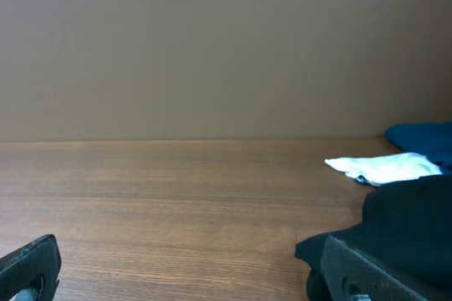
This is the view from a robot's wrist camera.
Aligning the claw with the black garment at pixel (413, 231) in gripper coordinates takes 22.6 cm right and 12.6 cm down.
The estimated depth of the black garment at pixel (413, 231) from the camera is 28.5 cm.
